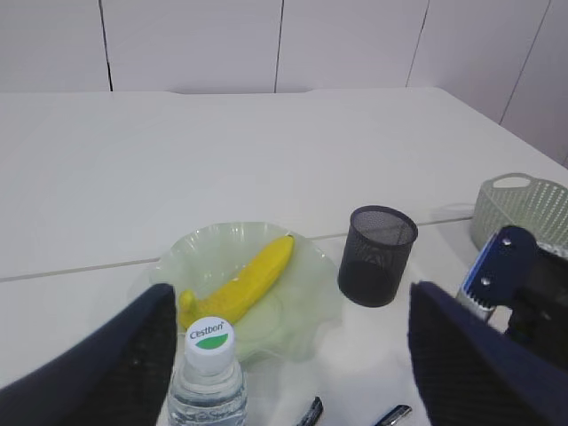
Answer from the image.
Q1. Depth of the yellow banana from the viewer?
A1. 52.7 cm.

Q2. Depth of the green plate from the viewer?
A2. 53.9 cm.

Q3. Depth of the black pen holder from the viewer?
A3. 51.3 cm.

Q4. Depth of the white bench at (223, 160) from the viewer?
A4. 83.0 cm.

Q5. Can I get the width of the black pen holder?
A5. 7.7 cm.

